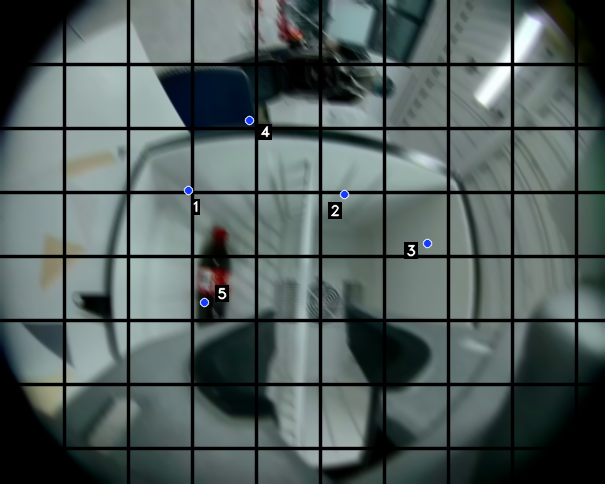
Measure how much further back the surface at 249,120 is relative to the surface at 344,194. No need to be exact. 24cm
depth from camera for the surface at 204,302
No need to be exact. 23cm
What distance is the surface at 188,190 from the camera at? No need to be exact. 18cm
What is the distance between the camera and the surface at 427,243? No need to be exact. 19cm
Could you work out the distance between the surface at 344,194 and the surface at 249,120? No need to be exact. 56cm
